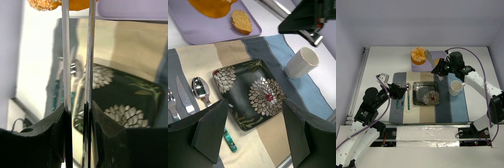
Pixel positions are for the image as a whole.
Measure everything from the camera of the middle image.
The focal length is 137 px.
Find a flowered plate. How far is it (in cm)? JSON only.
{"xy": [238, 115], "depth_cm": 36.3}
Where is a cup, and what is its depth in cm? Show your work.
Location: (301, 64)
Edge pixels: (288, 77), (314, 51)
Size in pixels = √((314 - 288)² + (77 - 51)²) = 37 px
Real size ≈ 12.8 cm
Depth = focal length × real size / size in pixels = 137 × 12.8 / 37 = 47.4 cm
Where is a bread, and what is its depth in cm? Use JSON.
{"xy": [242, 21], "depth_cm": 52.5}
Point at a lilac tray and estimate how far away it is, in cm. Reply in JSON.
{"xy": [199, 26], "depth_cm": 45.5}
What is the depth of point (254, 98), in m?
0.415
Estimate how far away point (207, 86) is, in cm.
36.5
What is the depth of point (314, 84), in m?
0.573
